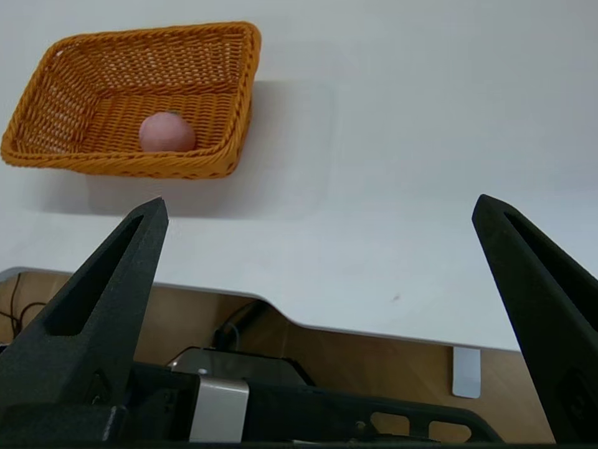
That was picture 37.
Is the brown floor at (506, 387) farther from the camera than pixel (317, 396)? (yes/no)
Yes
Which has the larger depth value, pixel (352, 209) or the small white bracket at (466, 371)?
The small white bracket at (466, 371)
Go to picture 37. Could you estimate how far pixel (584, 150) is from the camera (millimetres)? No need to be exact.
419 millimetres
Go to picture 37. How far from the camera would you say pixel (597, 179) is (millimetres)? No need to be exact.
403 millimetres
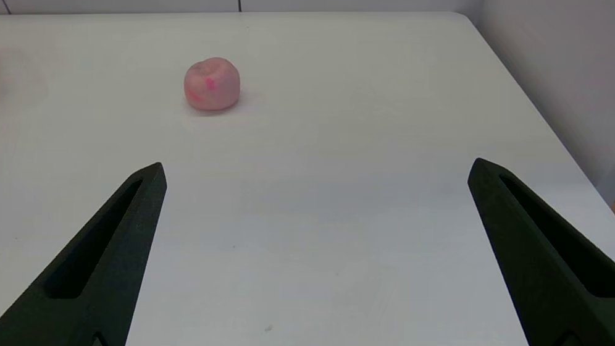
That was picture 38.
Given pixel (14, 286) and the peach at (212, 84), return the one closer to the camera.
Pixel (14, 286)
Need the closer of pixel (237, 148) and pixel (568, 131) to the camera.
Pixel (237, 148)
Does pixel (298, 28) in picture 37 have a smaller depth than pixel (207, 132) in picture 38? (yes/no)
No
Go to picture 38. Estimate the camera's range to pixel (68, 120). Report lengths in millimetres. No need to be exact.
438 millimetres
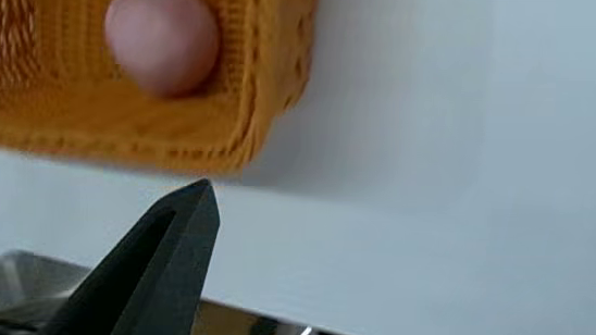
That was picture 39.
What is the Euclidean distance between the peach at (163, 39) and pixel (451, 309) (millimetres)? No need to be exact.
237 millimetres
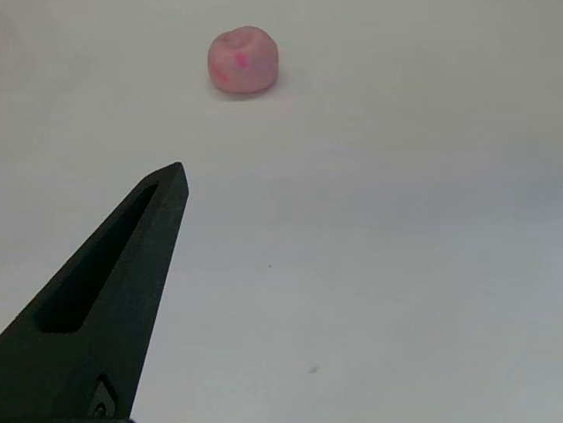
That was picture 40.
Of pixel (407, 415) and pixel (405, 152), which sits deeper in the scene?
Pixel (405, 152)
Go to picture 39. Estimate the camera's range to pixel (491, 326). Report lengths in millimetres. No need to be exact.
392 millimetres
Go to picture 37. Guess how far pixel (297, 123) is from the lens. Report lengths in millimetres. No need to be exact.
505 millimetres
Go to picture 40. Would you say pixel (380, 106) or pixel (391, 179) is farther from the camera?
Pixel (380, 106)
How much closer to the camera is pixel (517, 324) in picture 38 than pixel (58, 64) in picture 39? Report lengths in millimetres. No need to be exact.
286 millimetres
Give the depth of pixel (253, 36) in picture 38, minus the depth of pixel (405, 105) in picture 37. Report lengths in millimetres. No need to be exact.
126 millimetres
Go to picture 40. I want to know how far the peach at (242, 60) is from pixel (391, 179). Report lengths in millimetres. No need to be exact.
170 millimetres
